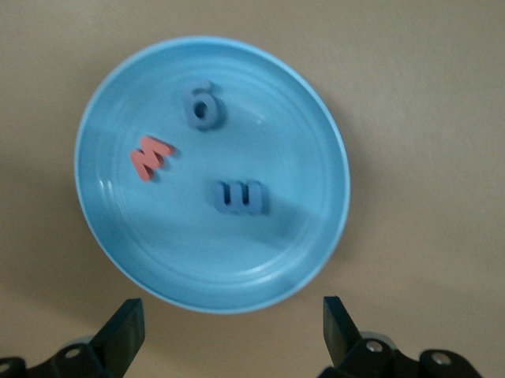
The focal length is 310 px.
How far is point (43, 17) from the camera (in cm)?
22.2
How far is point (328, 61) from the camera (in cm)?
20.0
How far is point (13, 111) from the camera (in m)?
0.246
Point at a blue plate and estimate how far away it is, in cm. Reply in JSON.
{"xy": [203, 259], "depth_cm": 24.8}
